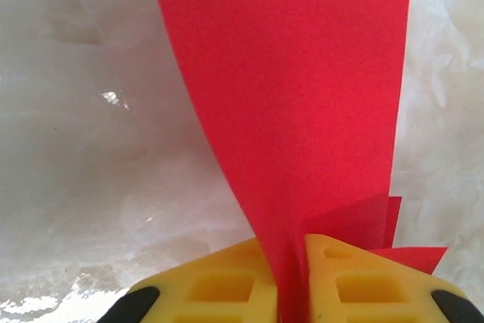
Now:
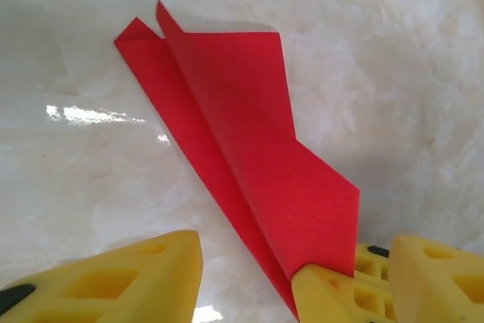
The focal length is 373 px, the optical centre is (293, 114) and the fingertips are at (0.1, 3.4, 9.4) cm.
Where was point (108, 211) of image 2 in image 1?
[141, 203]
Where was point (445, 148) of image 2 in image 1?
out of view
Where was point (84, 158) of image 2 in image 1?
[109, 132]
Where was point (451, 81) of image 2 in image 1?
out of view
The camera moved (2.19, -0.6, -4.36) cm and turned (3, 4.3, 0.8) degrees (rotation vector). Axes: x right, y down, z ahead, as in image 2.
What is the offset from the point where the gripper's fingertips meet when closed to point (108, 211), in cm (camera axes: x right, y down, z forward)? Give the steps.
In image 1: (141, 203)
Lens distortion: small
With the camera's turn undone = (141, 203) rotated by (-3, -4.3, -0.8) degrees = (106, 230)
Shift in y = 230 - 211 = 19 px
Pixels from centre = 230 - 114 = 116 px
Depth = (focal length × move down - pixels from centre × move ahead) / shift = (373 × (-0.6) - 116 × (-4.36)) / 19 = (-223.8 - (-505.76)) / 19 = 281.96 / 19 = 14.8 cm
Right of the camera ≈ -7.5 cm
Down from the camera ≈ 3.9 cm
From the fingertips = (right, down, depth) - fingertips = (-7.5, 3.9, 14.8) - (0.1, 3.4, 9.4) = (-7.6, 0.5, 5.4) cm
Is that point where the fingertips would close? no
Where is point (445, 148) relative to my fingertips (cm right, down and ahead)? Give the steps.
In image 1: out of view, so can't triangulate
Depth by eye ≈ 28.8 cm
Right of the camera = (x - centre x) × depth / focal length = (445 - 293) × 28.8 / 373 = 11.7 cm
Down from the camera = (y - centre y) × depth / focal length = (148 - 114) × 28.8 / 373 = 2.6 cm
From the fingertips = (right, down, depth) - fingertips = (11.7, 2.6, 28.8) - (0.1, 3.4, 9.4) = (11.6, -0.8, 19.4) cm
Is that point where the fingertips would close? no
